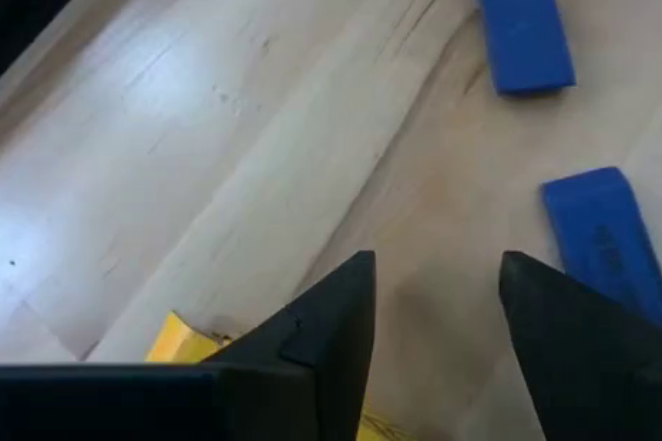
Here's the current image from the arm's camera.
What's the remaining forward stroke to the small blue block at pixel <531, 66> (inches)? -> 1.0 inches
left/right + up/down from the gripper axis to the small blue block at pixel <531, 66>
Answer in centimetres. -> Right by 2.4 centimetres, then up by 4.5 centimetres
